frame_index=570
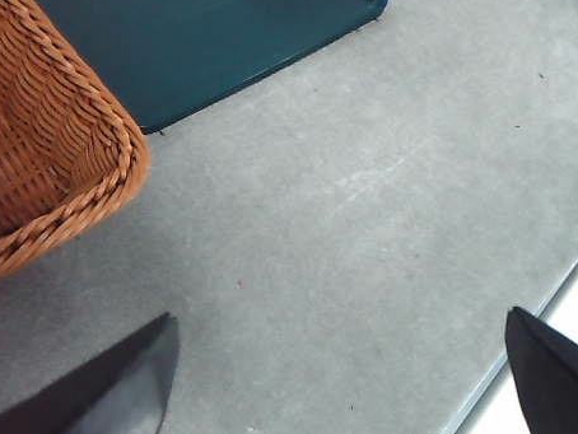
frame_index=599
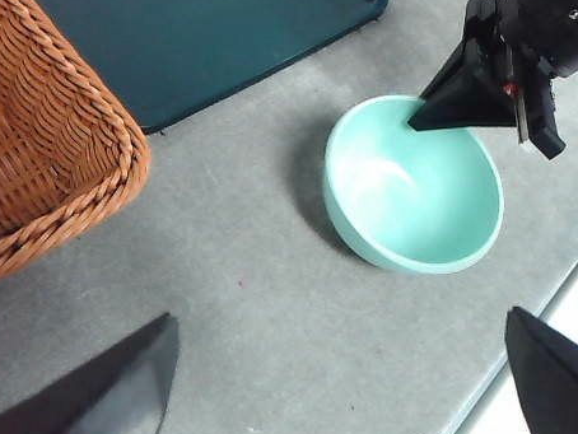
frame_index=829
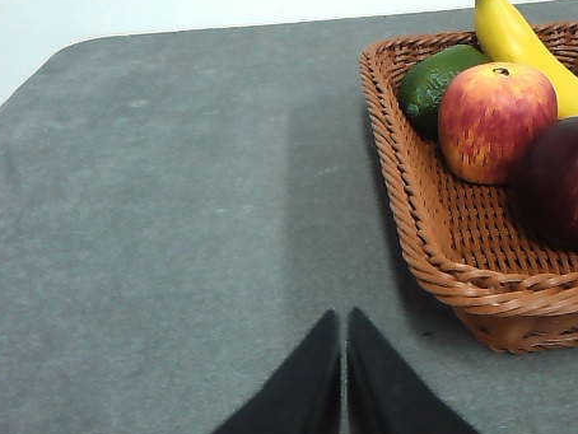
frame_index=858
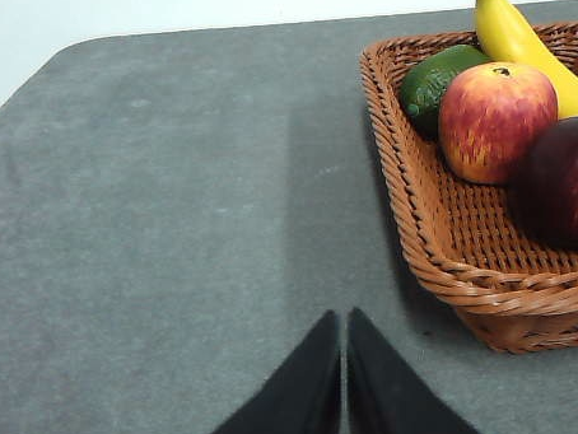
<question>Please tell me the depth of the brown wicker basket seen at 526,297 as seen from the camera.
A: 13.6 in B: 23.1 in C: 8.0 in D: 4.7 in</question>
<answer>C</answer>
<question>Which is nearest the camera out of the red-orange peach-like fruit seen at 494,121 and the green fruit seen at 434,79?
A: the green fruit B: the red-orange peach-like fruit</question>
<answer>B</answer>
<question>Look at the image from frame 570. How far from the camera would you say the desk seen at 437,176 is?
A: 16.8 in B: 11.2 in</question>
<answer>A</answer>
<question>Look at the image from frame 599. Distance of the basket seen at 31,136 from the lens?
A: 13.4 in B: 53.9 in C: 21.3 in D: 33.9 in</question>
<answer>A</answer>
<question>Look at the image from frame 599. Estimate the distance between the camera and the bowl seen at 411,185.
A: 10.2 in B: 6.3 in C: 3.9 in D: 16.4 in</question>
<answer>D</answer>
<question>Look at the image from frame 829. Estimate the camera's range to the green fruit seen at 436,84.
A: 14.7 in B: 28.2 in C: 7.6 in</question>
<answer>A</answer>
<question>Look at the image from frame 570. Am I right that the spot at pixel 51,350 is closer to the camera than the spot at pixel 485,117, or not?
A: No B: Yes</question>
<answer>B</answer>
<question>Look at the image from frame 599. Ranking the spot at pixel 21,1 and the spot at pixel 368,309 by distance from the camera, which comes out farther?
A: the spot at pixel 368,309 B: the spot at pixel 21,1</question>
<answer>A</answer>
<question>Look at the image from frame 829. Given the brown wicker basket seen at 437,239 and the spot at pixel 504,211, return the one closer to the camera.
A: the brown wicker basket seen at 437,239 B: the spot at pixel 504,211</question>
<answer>A</answer>
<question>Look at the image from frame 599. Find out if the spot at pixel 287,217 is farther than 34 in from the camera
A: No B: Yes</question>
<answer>A</answer>
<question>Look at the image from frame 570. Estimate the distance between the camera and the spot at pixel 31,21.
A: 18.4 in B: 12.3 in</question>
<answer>B</answer>
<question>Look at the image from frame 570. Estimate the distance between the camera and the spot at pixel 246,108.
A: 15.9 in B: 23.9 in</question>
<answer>A</answer>
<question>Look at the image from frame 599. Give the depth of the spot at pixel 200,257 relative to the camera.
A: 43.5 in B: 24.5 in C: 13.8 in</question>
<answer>C</answer>
